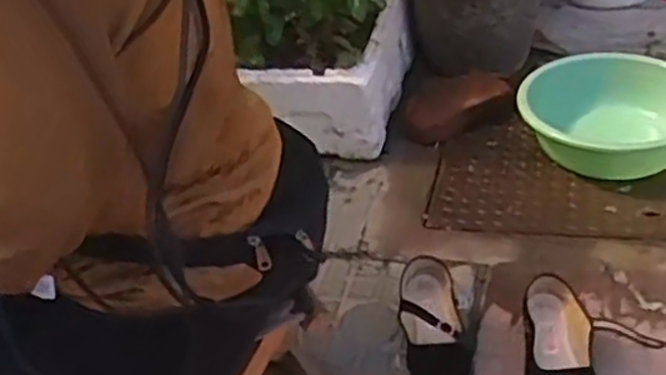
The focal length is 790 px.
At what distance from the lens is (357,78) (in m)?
1.427

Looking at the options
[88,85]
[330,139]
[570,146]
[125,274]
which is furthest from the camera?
[330,139]

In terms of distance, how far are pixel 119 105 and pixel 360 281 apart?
733 millimetres

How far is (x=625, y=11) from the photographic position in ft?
6.040

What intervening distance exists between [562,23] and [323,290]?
3.245ft

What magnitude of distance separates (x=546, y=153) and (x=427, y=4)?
416mm

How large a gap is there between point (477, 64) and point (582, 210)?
51.9 cm

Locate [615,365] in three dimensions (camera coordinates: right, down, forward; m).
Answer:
(0.371, 0.234, 1.008)

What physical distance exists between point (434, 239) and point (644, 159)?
38.5cm

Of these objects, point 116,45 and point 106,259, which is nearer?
point 116,45

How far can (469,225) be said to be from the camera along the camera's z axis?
1.335 meters

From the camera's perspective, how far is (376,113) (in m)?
1.507

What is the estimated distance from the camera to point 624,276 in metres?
1.174

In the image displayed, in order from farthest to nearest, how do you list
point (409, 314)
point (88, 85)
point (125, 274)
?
point (409, 314)
point (125, 274)
point (88, 85)

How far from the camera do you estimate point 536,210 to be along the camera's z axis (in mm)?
1342

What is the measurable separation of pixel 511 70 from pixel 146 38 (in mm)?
1231

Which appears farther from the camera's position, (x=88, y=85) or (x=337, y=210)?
(x=337, y=210)

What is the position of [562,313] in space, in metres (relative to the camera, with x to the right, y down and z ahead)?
(0.310, 0.169, 1.042)

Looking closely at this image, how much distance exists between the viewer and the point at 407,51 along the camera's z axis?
170.7 centimetres

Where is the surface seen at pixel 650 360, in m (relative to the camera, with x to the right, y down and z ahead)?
(0.425, 0.232, 1.023)

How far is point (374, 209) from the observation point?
136.8cm

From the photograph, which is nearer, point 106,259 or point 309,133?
point 106,259

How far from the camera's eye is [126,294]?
701mm
